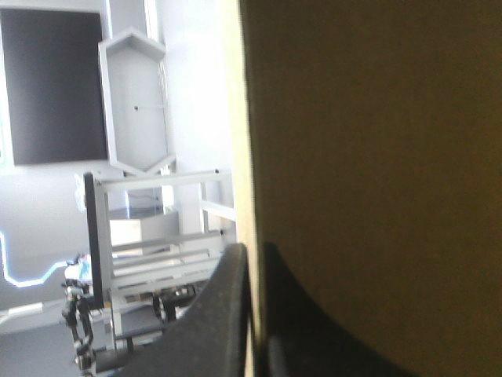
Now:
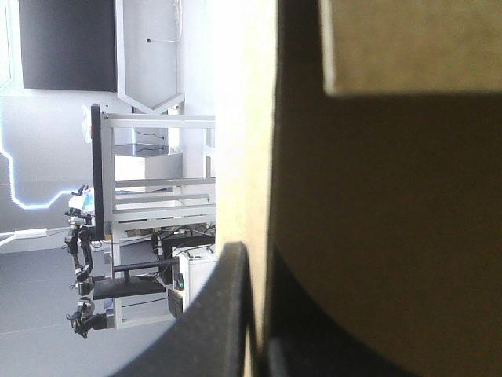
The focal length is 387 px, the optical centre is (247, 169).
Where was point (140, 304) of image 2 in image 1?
hidden
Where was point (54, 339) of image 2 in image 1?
out of view
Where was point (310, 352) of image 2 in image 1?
on the gripper
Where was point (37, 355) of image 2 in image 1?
out of view
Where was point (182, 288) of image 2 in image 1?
hidden
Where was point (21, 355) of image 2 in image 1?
out of view
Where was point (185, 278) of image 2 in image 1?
hidden
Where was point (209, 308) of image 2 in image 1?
on the gripper
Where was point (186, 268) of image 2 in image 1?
hidden
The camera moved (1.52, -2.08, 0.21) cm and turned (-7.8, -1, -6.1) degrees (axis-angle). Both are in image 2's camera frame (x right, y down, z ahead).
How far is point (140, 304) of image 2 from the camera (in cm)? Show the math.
Match in image 1: hidden, so can't triangulate
Estimated depth: about 343.8 cm
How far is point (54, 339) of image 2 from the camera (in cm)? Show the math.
Match in image 1: out of view, so can't triangulate
Estimated depth: about 343.2 cm
